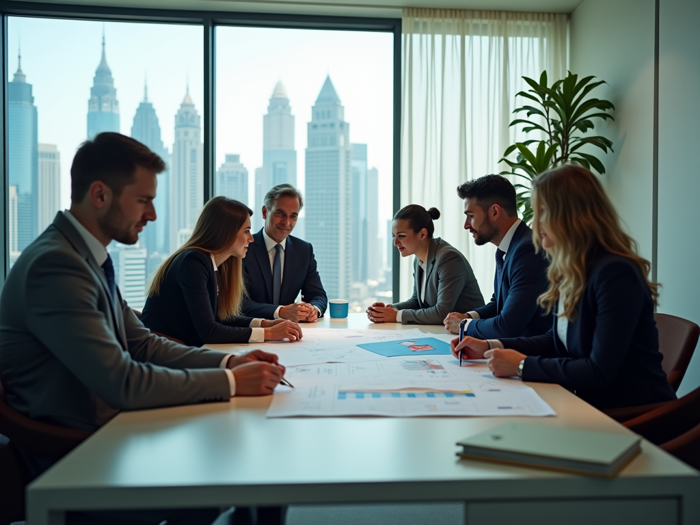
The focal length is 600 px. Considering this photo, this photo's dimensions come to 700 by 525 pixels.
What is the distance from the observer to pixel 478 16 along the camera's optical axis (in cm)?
505

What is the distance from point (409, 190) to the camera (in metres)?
5.09

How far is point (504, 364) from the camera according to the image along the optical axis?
5.83ft

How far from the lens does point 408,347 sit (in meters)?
2.28

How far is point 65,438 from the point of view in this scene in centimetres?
142

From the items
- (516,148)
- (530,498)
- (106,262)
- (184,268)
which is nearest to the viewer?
(530,498)

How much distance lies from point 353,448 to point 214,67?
4545 mm

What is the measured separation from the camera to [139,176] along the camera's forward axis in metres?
1.68

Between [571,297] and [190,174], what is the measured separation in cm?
399

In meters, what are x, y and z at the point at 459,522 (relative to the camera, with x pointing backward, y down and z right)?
(-2.51, 1.09, 0.46)

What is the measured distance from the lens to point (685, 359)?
7.23 feet

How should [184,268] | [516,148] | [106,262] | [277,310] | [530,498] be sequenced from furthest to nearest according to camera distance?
[516,148]
[277,310]
[184,268]
[106,262]
[530,498]

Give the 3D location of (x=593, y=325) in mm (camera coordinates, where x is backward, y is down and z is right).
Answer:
(-1739, 181, 707)

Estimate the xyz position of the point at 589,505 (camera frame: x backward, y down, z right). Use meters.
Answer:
(-1.07, 0.43, 0.43)

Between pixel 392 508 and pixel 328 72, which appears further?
pixel 328 72

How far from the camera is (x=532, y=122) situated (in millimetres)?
4410

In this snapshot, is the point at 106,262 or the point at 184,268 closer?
the point at 106,262

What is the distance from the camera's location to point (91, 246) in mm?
1627

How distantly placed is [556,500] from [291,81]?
466 centimetres

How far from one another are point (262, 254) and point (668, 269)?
2454mm

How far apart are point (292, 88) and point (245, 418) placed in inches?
167

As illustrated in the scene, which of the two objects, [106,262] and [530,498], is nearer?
[530,498]

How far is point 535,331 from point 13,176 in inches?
177
